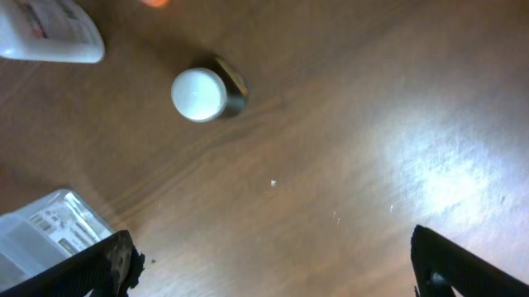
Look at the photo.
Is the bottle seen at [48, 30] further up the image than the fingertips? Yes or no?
yes
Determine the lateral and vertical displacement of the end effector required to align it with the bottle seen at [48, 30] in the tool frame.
6.1in left / 2.7in up
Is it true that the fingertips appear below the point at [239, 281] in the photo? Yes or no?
no
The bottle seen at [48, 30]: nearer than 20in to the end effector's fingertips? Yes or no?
yes
